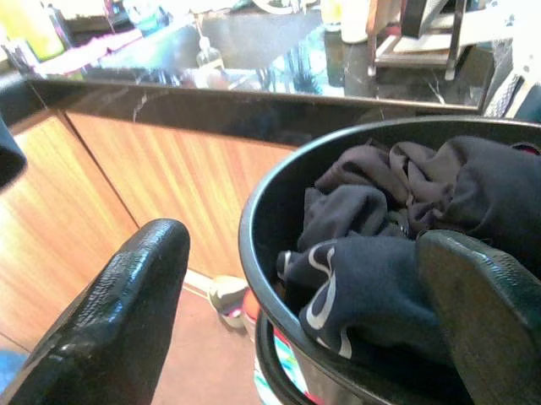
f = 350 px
> How much farther away does pixel column 108, row 57 sit than pixel column 148, row 149 (centimetres)? Just the number.
14.0
> How much distance separates the camera from pixel column 144, row 154 (centimetres)? Just the number.
92.2
> Compare pixel column 428, row 305 with pixel column 113, row 337: which one is closer to the camera?
pixel column 113, row 337
> Which of pixel column 131, row 174 and pixel column 475, row 252 is the camera farther from?
pixel column 131, row 174
> How much is the distance from pixel column 144, row 154 to pixel column 148, row 149 (centimetres)? Just the number.
3.0
